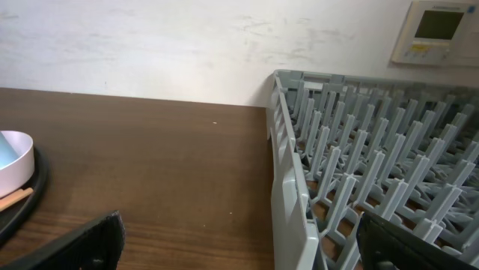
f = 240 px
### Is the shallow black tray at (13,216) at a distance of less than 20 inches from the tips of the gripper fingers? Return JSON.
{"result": true}

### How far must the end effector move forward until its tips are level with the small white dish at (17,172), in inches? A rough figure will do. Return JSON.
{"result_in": 7}

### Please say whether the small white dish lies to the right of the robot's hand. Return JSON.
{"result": false}

